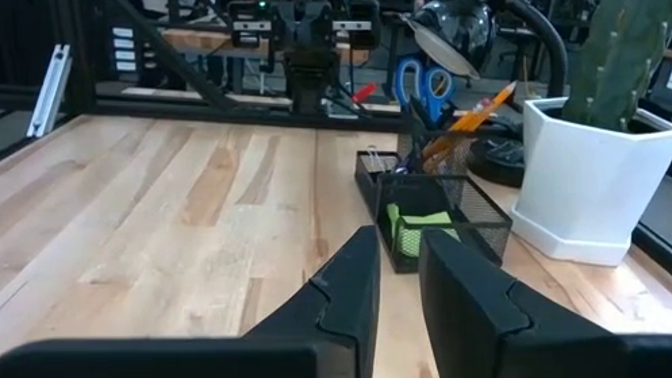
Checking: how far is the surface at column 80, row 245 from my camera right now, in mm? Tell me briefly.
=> The surface at column 80, row 245 sits 399mm from the camera.
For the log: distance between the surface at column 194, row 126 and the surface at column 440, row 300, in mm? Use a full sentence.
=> The distance of the surface at column 194, row 126 from the surface at column 440, row 300 is about 683mm.
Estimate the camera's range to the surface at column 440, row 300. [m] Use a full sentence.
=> From the viewpoint of this photo, the surface at column 440, row 300 is 0.087m away.
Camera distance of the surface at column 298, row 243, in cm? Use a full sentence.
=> The camera is separated from the surface at column 298, row 243 by 42.6cm.
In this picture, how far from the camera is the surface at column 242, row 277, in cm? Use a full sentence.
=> The camera is separated from the surface at column 242, row 277 by 37.4cm.
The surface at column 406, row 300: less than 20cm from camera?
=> Nope.
